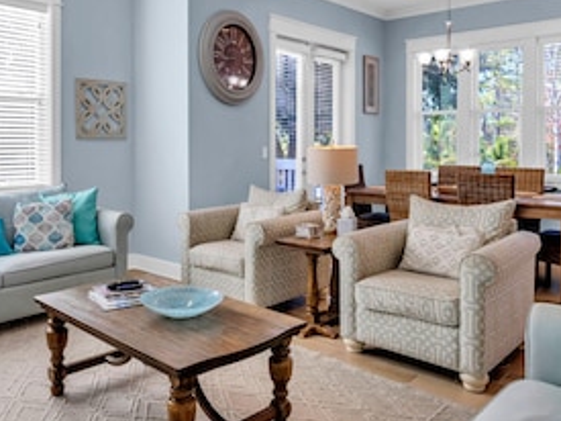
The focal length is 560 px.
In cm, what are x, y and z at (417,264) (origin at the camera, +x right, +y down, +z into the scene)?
(77, 29, 333)

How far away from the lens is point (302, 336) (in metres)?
3.64

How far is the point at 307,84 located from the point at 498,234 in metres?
3.30

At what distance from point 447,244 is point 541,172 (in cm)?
213

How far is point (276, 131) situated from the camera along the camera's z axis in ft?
18.7

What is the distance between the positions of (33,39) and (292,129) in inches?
109

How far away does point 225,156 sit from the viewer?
198 inches

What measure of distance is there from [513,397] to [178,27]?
3816mm

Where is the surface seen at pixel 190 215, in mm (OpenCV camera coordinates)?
(-691, 16, 4208)

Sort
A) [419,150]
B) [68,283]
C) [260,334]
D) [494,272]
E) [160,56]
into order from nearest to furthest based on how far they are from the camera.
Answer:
[260,334] → [494,272] → [68,283] → [160,56] → [419,150]

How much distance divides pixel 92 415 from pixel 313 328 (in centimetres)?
154

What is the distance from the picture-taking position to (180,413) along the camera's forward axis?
202 centimetres

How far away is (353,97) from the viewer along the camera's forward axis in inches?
261

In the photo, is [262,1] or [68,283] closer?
[68,283]

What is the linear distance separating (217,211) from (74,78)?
169cm

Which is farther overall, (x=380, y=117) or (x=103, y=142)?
(x=380, y=117)

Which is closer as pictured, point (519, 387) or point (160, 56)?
point (519, 387)

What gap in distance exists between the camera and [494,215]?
329cm

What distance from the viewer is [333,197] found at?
387 centimetres

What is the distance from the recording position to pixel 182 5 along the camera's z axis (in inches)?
178

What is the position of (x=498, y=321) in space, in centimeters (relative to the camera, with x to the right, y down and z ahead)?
(106, 52, 293)

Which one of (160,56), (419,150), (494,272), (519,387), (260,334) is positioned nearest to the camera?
(519,387)

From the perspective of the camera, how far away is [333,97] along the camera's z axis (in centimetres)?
656
